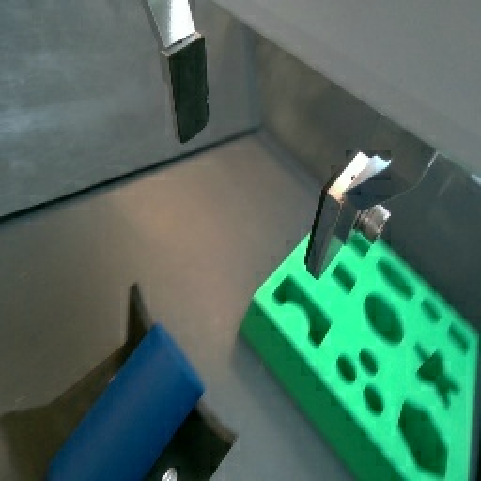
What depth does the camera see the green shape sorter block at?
309 millimetres.
